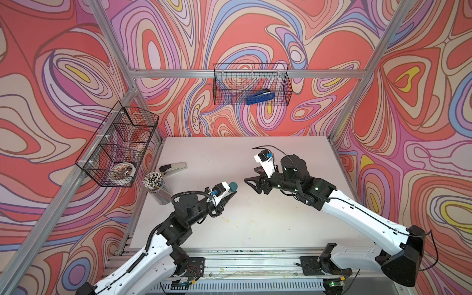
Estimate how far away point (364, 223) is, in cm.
43.9
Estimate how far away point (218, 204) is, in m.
0.61
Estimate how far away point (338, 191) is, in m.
0.50
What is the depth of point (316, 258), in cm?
77.2
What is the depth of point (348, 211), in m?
0.47
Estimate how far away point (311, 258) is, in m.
0.77
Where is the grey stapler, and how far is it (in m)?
(177, 167), 1.049 m
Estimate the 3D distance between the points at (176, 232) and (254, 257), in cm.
40.8
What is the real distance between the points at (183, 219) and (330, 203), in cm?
41.9
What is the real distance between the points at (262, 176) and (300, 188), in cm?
13.3
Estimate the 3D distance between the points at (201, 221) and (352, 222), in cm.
48.5
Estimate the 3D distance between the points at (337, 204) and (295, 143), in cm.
78.6
